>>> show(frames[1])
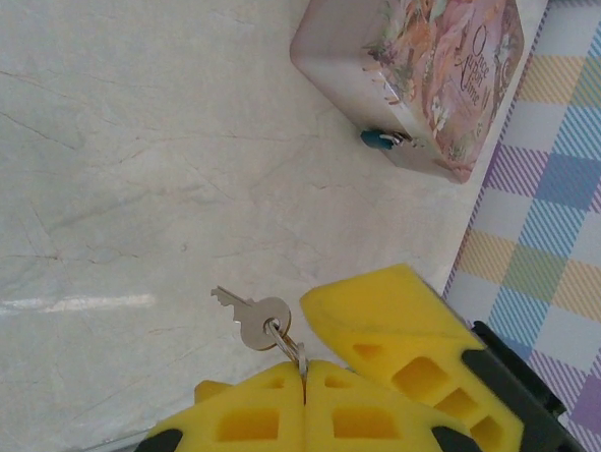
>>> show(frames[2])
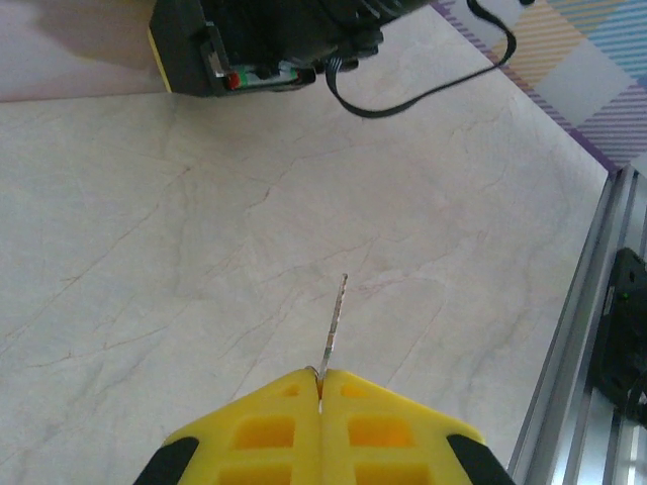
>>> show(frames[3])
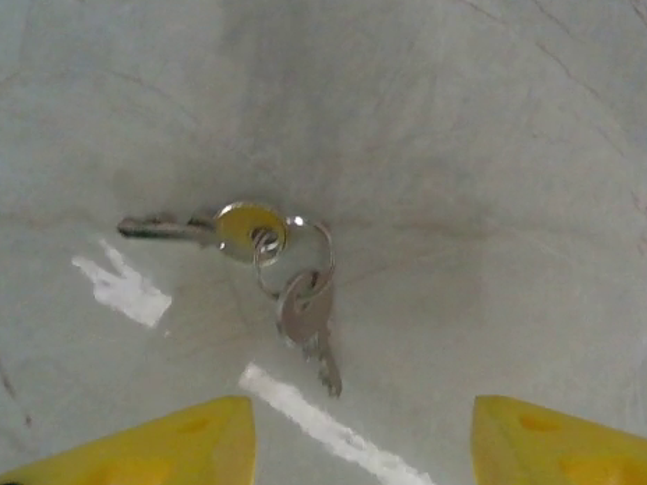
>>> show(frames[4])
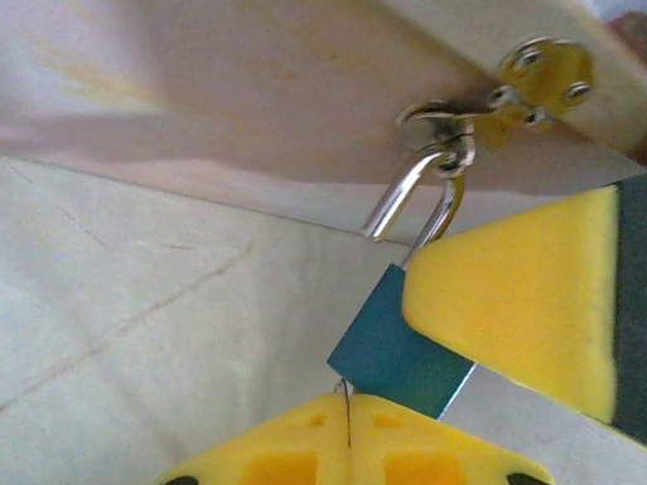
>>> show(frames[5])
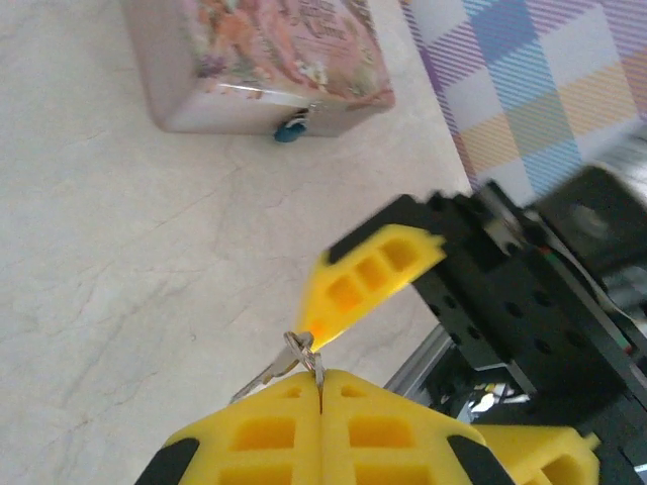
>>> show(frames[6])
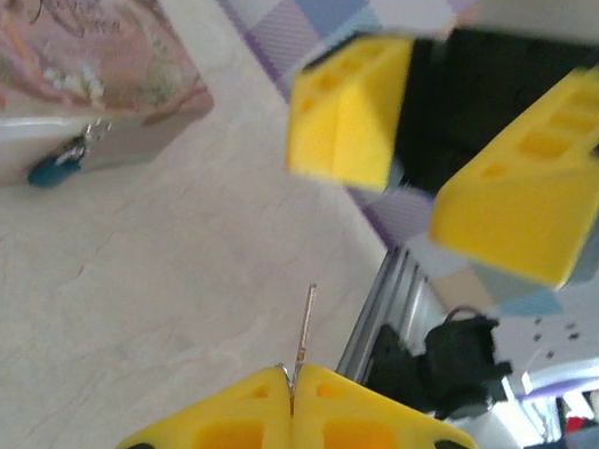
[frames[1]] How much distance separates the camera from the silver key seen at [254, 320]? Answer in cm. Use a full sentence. In camera coordinates, the silver key seen at [254, 320] has a depth of 10.1 centimeters.
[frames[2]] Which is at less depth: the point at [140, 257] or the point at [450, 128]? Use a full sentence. In the comparison between the point at [140, 257] and the point at [450, 128], the closer to the camera is the point at [140, 257].
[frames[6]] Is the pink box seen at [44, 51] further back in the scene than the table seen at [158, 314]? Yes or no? No.
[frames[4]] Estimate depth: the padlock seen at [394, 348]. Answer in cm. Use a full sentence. From where the picture was taken, the padlock seen at [394, 348] is about 9.5 centimeters away.
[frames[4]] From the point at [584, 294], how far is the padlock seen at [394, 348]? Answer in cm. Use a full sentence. The direct distance between the point at [584, 294] and the padlock seen at [394, 348] works out to 3.7 centimeters.
